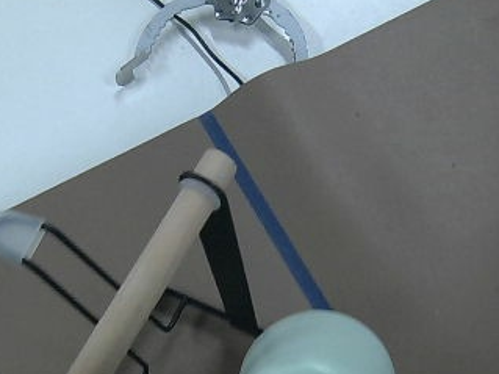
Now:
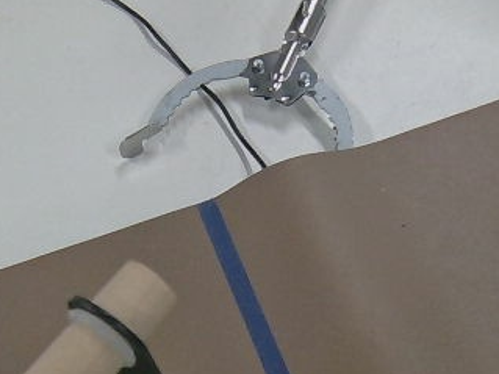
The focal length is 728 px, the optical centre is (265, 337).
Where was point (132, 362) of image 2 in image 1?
moved
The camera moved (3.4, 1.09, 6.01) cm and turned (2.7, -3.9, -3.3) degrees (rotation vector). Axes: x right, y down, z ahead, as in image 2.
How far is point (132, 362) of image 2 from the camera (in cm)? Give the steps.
Same point in image 1: it moved, so can't triangulate
Estimated depth ≈ 14.7 cm
